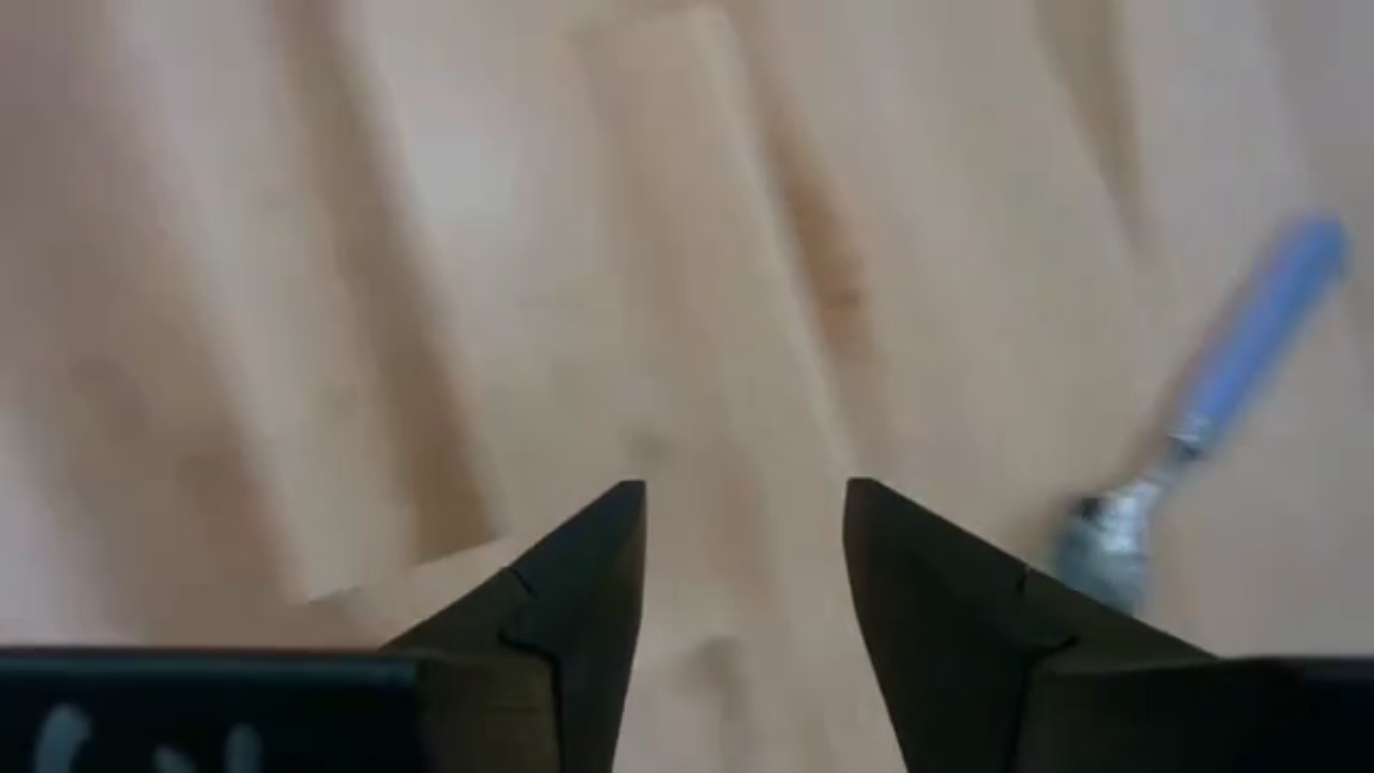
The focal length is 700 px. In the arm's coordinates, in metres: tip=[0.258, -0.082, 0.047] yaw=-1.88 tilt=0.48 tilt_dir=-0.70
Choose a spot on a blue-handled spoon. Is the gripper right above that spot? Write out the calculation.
Blue-handled spoon: at (1203, 419)
Where the gripper would land: (687, 495)
Offset right in the image ≈ 0.153 m
Offset up in the image ≈ 0.020 m
Image right, in the arm's axes = (cos(yaw), sin(yaw)) = (cos(-1.88), sin(-1.88)) = (-0.304, -0.953)
Image up, in the arm's axes = (-sin(yaw), cos(yaw)) = (0.953, -0.304)
Move = offset right · image right + offset up · image up = 0.153 · (-0.304, -0.953) + 0.020 · (0.953, -0.304) = (-0.027, -0.152) m
Goal = tip + move = (0.258, -0.082) + (-0.027, -0.152) = (0.231, -0.234) m
Length of the move = √((-0.027)² + (-0.152)²) = 0.154 m
Lined up (within 0.02 m)? 0.154 ≥ 0.02, so no
